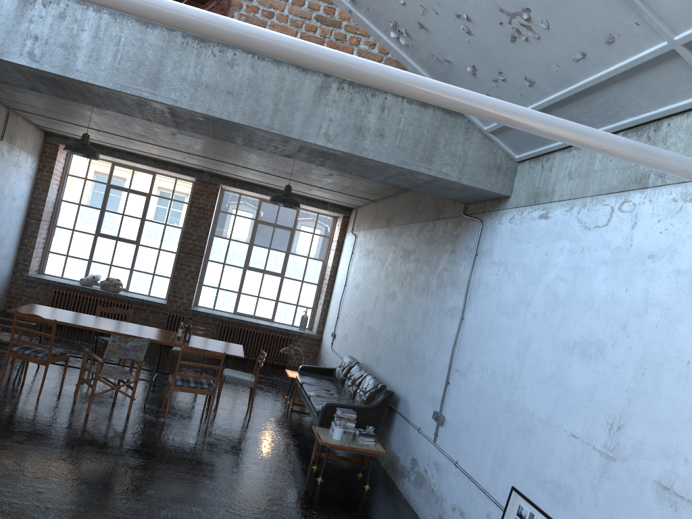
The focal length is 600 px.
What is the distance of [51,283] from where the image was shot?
12.8 meters

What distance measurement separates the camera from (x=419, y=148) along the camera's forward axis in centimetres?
572

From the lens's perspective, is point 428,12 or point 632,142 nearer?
point 632,142

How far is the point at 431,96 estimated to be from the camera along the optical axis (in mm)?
2412

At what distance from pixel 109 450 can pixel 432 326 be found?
3802 mm

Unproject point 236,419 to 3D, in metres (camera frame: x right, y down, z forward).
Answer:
(-1.54, 2.24, 8.41)

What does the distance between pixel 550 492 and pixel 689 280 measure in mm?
1797

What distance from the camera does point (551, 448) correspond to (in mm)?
4328

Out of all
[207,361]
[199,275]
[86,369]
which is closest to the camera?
[86,369]

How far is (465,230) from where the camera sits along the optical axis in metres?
6.88

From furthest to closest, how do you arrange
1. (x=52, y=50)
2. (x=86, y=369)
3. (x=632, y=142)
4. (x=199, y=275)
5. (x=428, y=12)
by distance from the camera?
1. (x=199, y=275)
2. (x=86, y=369)
3. (x=52, y=50)
4. (x=428, y=12)
5. (x=632, y=142)

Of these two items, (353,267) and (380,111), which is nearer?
(380,111)

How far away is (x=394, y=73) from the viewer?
2371 millimetres

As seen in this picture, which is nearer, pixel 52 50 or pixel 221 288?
pixel 52 50

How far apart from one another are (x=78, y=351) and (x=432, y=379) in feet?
21.8

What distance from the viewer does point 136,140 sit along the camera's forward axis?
434 inches

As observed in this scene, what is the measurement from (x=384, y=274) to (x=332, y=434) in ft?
11.6

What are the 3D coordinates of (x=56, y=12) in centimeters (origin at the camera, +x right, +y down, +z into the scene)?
(-246, -210, 508)

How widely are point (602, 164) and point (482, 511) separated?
2995mm

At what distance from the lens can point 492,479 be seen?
503 centimetres

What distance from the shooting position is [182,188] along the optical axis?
14.1 metres

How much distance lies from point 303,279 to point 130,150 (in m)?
4.92

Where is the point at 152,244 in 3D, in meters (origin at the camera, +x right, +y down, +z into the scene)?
(-4.53, -0.34, 14.01)
